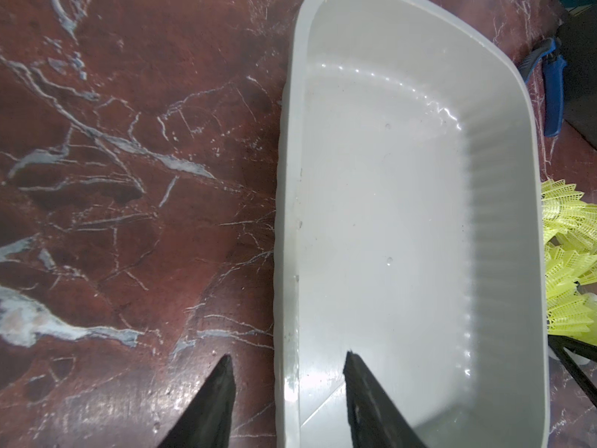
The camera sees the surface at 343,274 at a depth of 0.21 m.
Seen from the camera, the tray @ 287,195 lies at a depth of 0.13 m.
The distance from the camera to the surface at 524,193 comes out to 0.25 m.
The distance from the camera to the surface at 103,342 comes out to 0.14 m.
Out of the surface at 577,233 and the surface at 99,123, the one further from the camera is the surface at 577,233.
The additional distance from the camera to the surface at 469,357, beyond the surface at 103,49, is 0.13 m.
